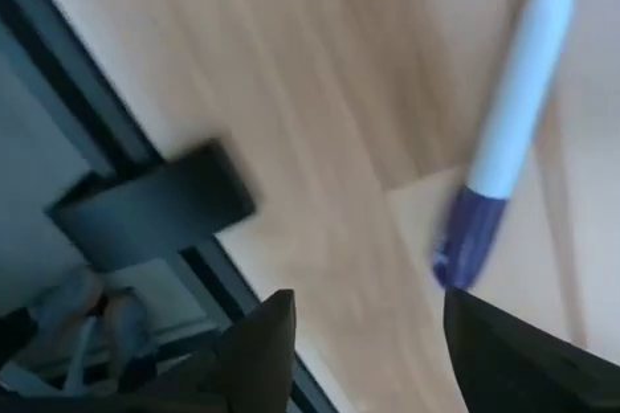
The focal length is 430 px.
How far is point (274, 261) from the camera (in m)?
0.14
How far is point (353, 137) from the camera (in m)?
0.12
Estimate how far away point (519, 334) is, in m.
0.08
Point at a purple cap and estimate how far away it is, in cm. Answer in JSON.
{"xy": [473, 236], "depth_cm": 12.2}
